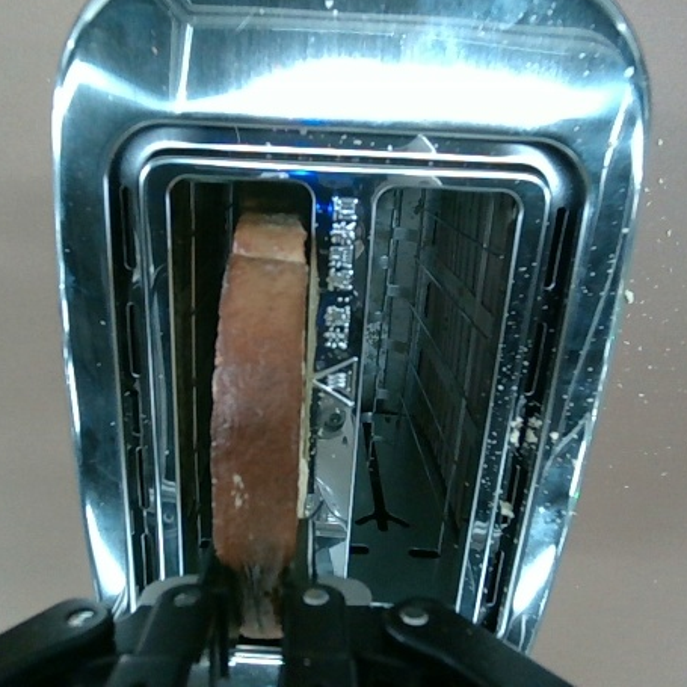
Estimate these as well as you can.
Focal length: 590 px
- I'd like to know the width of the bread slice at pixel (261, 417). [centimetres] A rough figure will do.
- 2 centimetres
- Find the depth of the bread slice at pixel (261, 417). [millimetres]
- 119 millimetres
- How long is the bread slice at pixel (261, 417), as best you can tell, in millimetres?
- 88 millimetres
